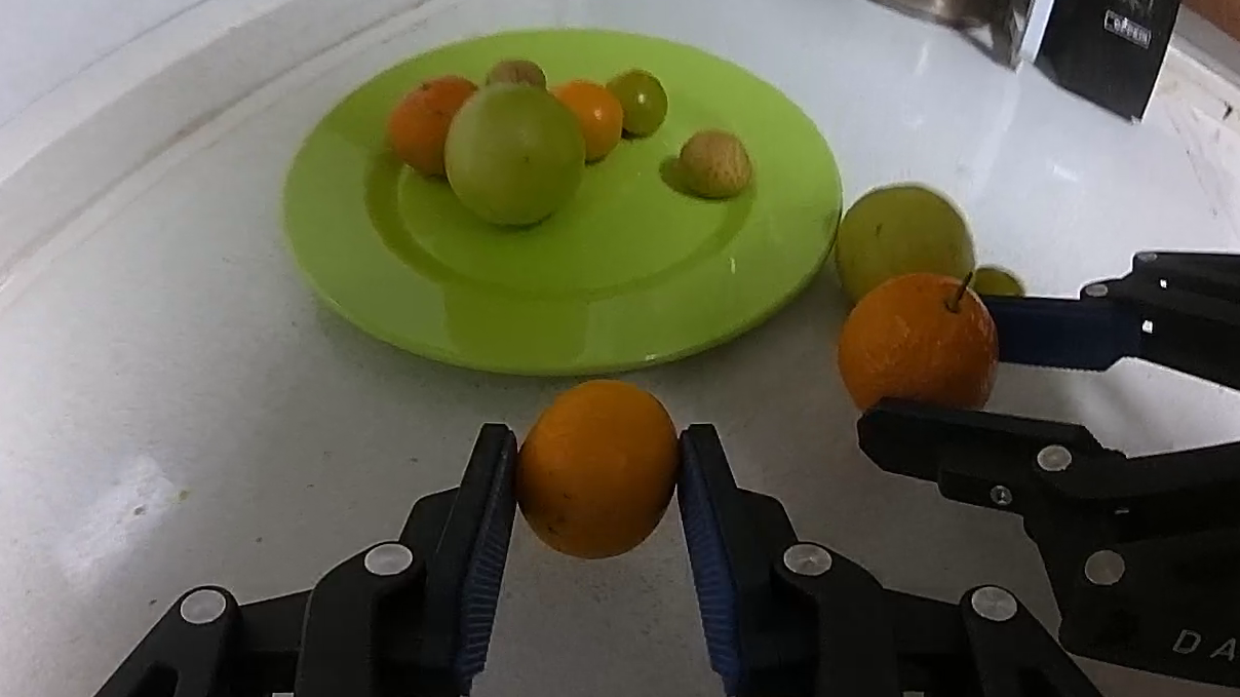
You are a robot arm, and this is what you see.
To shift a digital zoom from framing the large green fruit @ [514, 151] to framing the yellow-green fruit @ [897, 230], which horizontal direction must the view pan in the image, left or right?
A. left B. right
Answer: B.
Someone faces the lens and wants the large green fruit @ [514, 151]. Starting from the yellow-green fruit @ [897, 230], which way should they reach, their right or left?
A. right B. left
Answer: A.
